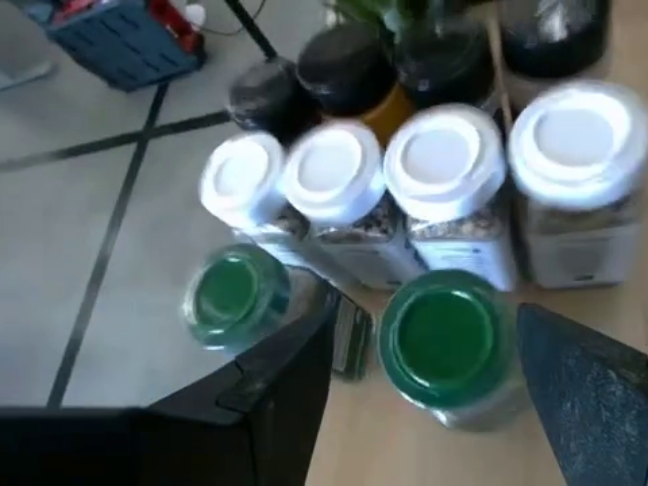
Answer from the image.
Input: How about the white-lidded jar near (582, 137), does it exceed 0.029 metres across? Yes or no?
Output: Yes.
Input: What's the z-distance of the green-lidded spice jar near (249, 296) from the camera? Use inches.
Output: Roughly 6.6 inches.
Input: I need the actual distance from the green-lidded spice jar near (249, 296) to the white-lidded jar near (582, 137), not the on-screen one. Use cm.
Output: Roughly 13.3 centimetres.
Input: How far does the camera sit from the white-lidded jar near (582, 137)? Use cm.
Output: Roughly 14.3 centimetres.
